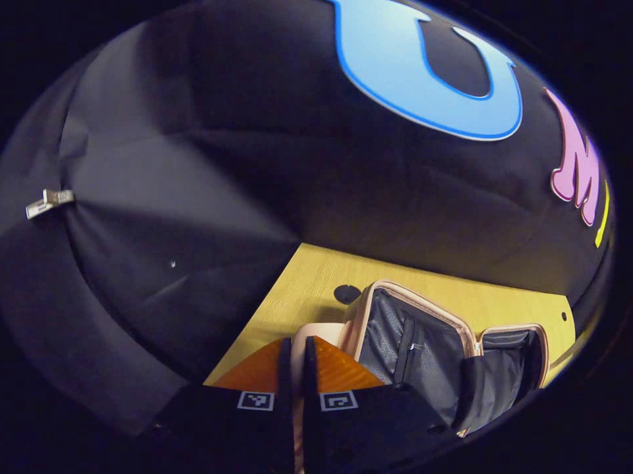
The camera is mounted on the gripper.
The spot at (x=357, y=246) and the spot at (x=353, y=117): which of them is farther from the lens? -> spot at (x=357, y=246)
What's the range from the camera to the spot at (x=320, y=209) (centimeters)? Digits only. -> 39.1
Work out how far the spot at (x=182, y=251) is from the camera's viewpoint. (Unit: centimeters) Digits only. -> 36.3
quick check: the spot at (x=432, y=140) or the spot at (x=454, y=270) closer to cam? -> spot at (x=432, y=140)
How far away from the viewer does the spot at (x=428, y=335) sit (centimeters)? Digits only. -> 20.6
